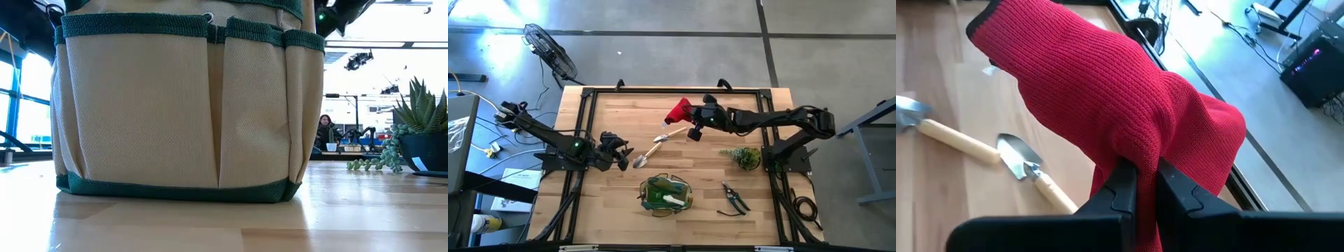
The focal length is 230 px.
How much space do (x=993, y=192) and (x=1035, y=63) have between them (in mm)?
205

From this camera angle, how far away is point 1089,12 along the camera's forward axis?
50.8 cm

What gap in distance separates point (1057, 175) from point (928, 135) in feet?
0.492

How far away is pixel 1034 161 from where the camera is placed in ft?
0.889

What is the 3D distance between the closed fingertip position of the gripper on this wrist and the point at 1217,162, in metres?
0.036

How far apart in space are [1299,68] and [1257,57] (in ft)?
1.498

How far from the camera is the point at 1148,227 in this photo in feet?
0.289

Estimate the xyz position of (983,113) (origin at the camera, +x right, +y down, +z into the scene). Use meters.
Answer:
(-0.184, -0.016, 0.294)

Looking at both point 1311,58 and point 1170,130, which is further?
point 1311,58

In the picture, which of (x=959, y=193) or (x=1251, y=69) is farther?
(x=1251, y=69)

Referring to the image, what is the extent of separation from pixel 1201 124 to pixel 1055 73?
7.2cm

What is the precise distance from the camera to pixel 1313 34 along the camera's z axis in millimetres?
2305

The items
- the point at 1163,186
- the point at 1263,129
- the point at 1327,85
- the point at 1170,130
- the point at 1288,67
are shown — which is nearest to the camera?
the point at 1163,186

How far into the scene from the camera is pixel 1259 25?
9.964 ft

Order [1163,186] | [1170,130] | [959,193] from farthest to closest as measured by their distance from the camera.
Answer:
[959,193]
[1170,130]
[1163,186]

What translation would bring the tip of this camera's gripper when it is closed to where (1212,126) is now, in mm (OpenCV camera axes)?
(33, -18, 4)

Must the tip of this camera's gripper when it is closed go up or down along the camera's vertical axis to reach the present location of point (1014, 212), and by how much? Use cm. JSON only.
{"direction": "down", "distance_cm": 7.3}

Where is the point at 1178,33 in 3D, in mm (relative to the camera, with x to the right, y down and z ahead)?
(600, -1021, 2482)

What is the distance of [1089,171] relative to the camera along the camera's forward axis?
0.289m

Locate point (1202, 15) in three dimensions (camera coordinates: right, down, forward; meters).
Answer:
(1.006, -1.430, 2.916)

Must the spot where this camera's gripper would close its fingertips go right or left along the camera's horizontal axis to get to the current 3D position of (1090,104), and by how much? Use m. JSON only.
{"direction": "left", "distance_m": 0.025}

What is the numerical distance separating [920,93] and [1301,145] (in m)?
2.460

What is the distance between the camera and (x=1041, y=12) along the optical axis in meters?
0.099

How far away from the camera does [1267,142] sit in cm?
184.7

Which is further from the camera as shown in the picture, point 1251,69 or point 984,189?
point 1251,69

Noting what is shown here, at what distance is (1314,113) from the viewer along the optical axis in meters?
2.303

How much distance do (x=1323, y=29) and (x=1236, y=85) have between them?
1052 millimetres
